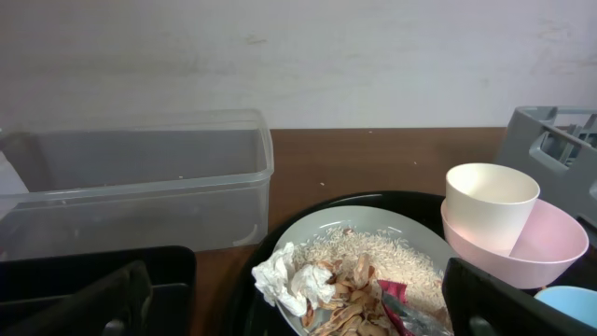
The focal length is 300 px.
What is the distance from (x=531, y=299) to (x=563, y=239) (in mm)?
293

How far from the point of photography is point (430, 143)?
1.891ft

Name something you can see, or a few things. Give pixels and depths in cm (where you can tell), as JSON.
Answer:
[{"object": "crumpled napkin", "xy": [290, 281], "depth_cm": 27.8}, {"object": "white cup", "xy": [490, 200]}, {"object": "pink bowl", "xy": [546, 246], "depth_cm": 29.5}]

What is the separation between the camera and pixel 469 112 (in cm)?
63.1

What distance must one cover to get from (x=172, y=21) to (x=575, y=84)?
0.792 m

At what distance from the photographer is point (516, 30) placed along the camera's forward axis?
556 millimetres

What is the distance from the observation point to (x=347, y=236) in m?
0.329

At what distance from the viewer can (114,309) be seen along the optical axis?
0.077 meters

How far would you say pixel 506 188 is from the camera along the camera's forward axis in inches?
12.00

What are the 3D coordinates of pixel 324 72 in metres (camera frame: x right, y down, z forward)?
(0.047, -0.181, 0.572)

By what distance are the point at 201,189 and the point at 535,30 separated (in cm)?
66.0

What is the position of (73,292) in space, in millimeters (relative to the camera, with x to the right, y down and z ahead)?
(-209, 115, 277)

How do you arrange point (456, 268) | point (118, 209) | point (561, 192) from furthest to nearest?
point (561, 192) → point (118, 209) → point (456, 268)

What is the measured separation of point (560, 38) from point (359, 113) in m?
0.398

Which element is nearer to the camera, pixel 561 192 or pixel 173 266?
pixel 173 266

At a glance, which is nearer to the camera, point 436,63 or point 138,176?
point 138,176

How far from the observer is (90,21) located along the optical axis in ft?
1.620

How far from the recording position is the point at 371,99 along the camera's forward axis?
1.984 ft
